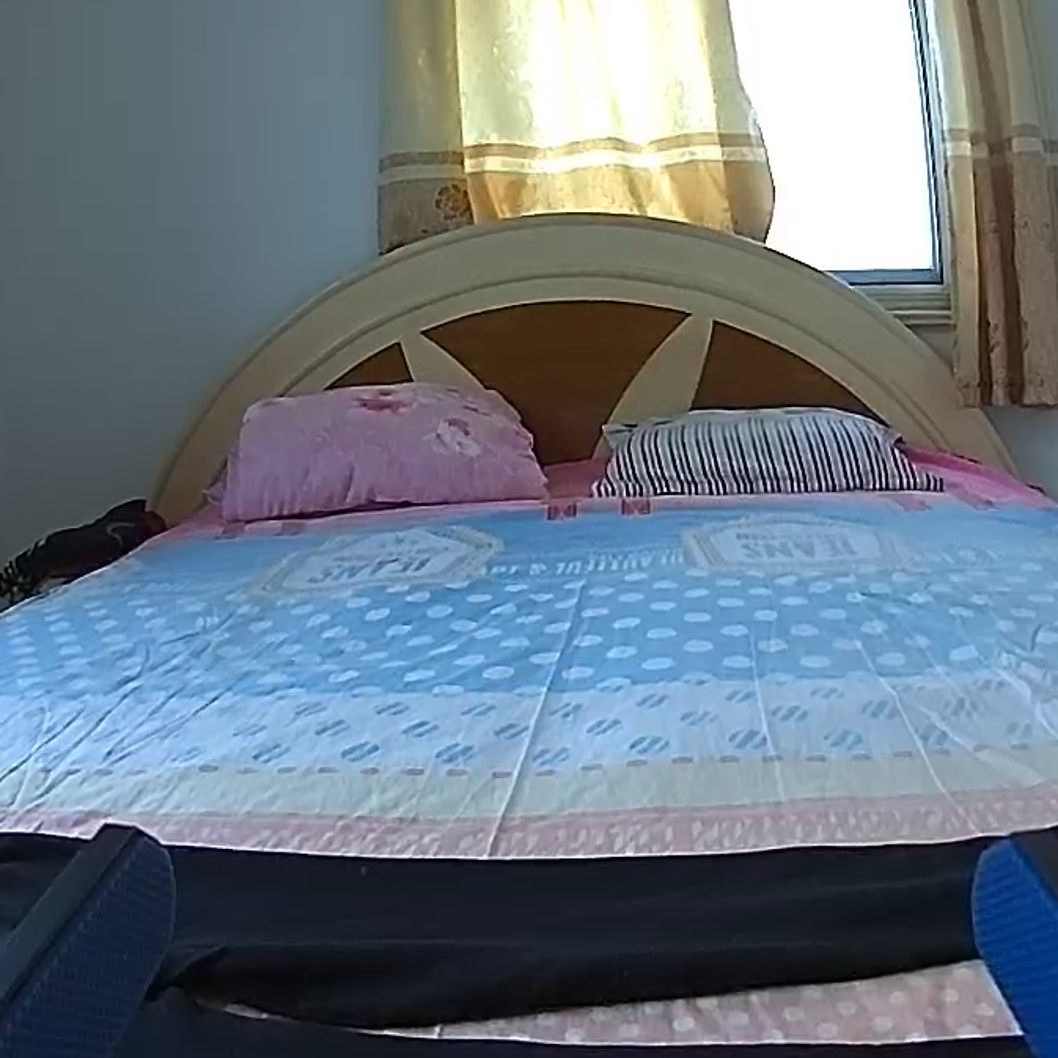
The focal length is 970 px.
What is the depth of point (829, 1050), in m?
0.362
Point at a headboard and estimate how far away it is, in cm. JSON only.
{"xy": [590, 321], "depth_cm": 203.4}
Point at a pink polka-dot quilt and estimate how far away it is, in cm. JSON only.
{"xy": [835, 668], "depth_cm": 85.7}
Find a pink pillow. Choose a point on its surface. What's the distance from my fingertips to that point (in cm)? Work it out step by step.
Where the fingertips would meet: pixel (578, 822), depth ≈ 12.9 cm
Pink pillow: pixel (398, 442), depth ≈ 169.9 cm
Ahead = object depth - fingertip depth = 169.9 - 12.9 = 157.0 cm
Right of the fingertips ≈ -30.7 cm
Down from the fingertips ≈ -23.9 cm
Distance = √(ahead² + right² + down²) = √(157.0² + (-30.7)² + (-23.9)²) = 161.7 cm
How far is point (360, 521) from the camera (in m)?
1.607
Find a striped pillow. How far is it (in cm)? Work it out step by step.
Position in the image: (703, 448)
Edges: (608, 455), (902, 447)
Size in pixels = √((902 - 608)² + (455 - 447)²) = 294 px
Real size ≈ 56.6 cm
Distance from the camera = focal length · real size / size in pixels = 970 · 56.6 / 294 = 186.7 cm
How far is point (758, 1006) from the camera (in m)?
0.404
